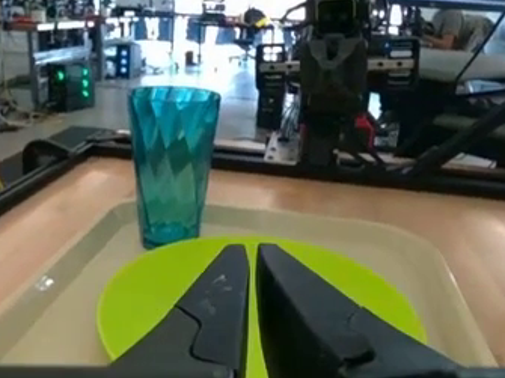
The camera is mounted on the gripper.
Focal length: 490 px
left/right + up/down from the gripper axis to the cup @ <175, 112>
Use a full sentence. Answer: It's 0.041 m to the left and 0.035 m down in the gripper's frame.
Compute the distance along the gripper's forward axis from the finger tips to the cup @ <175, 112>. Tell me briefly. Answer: Approx. 0.357 m.
